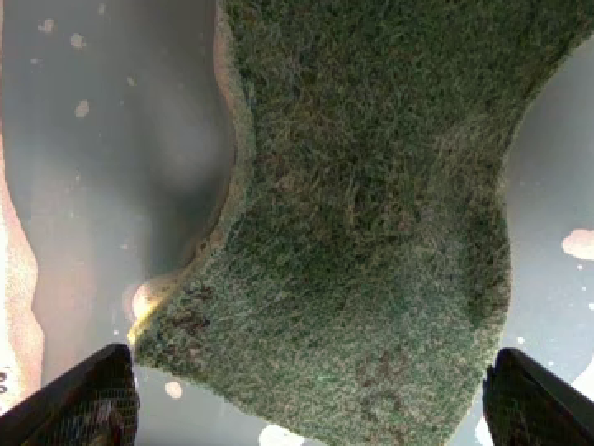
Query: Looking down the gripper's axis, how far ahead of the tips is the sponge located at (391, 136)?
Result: 0.015 m
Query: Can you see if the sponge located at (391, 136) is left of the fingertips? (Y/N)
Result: N
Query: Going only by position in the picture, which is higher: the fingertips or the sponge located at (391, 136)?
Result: the sponge located at (391, 136)
